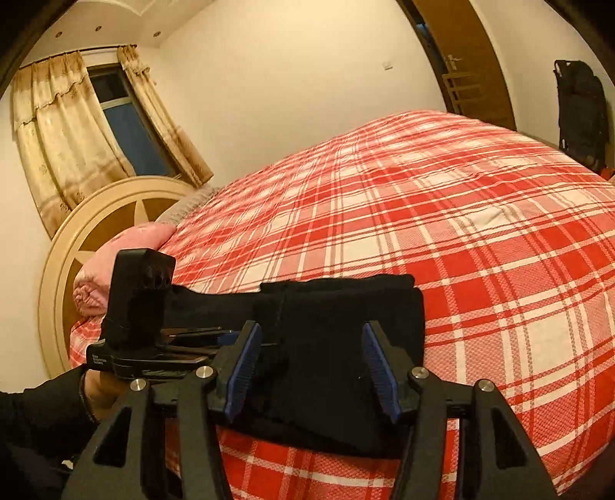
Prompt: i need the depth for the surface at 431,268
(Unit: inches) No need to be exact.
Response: 8 in.

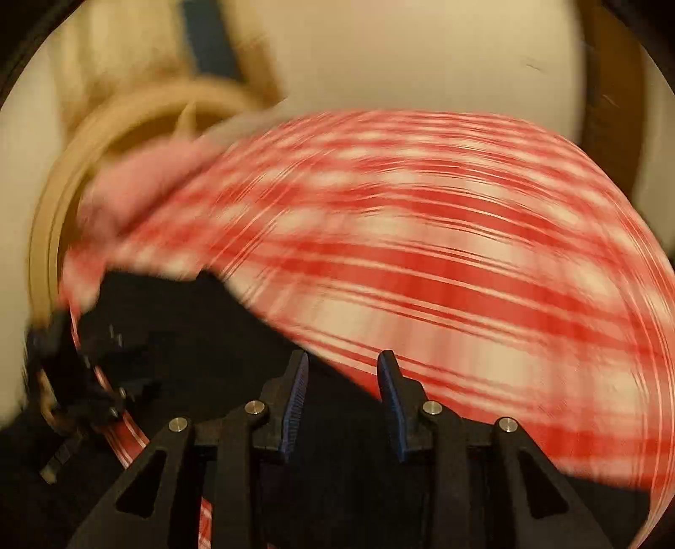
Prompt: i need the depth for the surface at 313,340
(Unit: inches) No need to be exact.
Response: 10 in.

